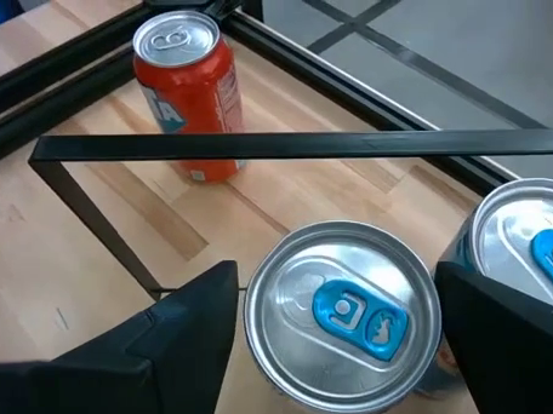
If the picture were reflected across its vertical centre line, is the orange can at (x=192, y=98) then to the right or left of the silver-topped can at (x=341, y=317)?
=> right
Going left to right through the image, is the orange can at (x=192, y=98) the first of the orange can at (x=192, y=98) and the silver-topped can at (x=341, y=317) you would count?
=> yes
